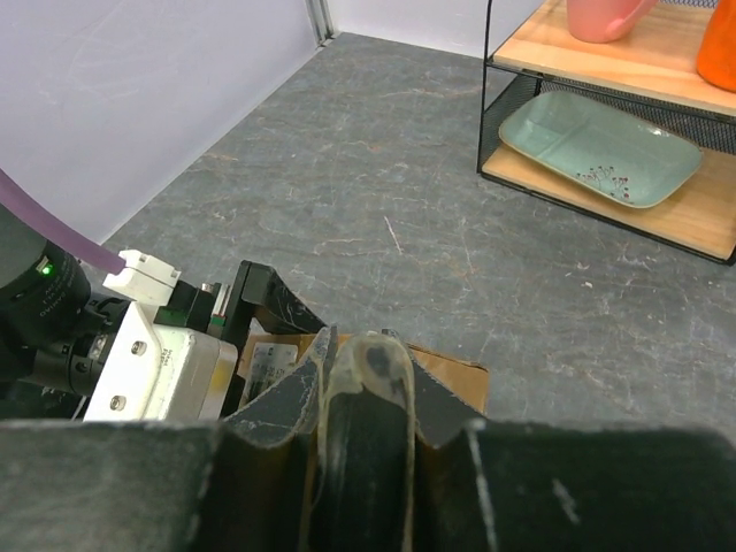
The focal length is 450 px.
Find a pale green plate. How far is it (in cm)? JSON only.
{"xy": [612, 152], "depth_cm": 54.7}
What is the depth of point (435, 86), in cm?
72.9
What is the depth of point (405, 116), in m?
0.70
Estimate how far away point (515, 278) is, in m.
0.50
